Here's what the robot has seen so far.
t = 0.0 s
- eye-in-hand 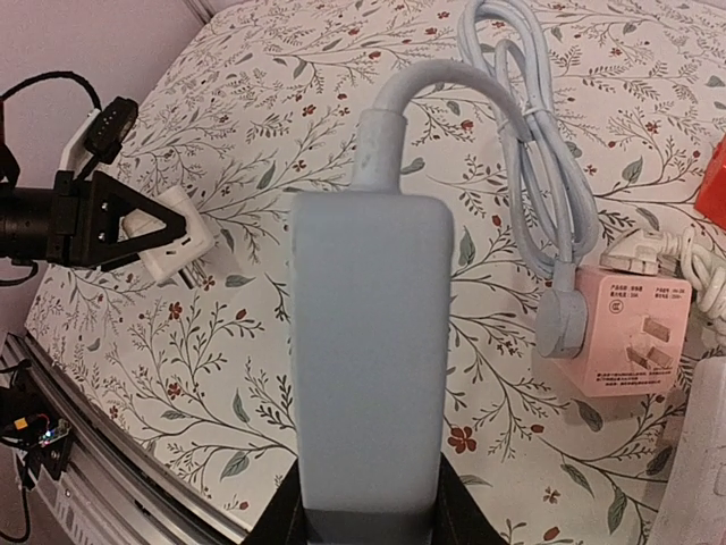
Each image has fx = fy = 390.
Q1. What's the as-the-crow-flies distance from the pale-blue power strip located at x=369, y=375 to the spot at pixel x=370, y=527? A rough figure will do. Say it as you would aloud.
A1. Four centimetres.

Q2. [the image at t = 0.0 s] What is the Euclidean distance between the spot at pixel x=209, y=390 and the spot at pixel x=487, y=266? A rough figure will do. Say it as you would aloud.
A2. Twenty-four centimetres.

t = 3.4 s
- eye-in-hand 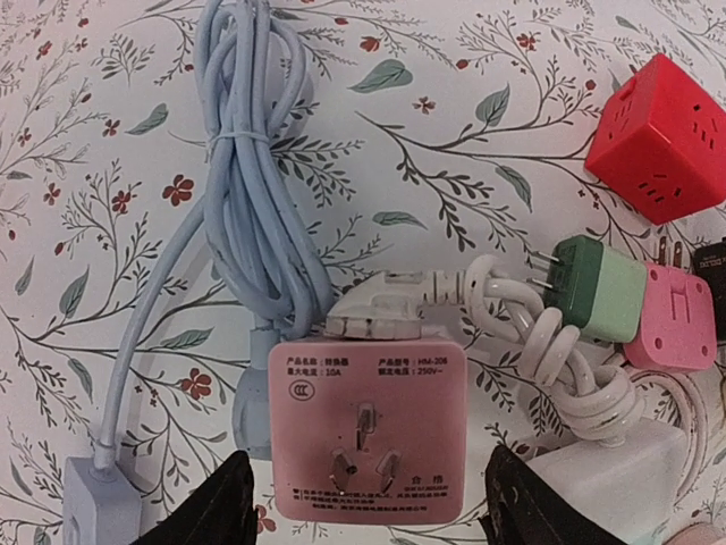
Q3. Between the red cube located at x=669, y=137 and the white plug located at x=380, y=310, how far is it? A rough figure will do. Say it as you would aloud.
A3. Fifteen centimetres.

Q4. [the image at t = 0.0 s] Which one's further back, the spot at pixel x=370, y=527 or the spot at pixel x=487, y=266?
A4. The spot at pixel x=487, y=266.

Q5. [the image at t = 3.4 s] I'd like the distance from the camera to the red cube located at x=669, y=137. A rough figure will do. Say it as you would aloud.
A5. Thirteen centimetres.

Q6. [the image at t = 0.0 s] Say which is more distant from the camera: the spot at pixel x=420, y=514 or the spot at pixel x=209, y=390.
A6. The spot at pixel x=209, y=390.

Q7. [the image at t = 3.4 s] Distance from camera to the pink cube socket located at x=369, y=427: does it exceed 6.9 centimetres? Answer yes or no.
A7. Yes.

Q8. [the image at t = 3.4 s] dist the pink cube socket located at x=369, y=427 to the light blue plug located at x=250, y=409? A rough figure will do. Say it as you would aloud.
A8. Four centimetres.

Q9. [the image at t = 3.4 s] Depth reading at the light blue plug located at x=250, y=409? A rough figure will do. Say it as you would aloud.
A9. Twelve centimetres.

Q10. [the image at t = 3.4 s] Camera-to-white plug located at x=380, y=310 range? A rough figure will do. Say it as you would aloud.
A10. Twelve centimetres.

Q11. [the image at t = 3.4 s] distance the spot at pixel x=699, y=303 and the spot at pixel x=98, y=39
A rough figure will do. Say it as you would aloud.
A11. Forty-one centimetres.

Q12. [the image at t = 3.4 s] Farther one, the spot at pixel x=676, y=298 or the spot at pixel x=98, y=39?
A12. The spot at pixel x=98, y=39.

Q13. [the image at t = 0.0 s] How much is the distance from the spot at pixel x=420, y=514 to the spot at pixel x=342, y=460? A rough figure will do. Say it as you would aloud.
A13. Two centimetres.

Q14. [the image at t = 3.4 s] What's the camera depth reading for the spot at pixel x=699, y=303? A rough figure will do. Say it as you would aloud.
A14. Sixteen centimetres.

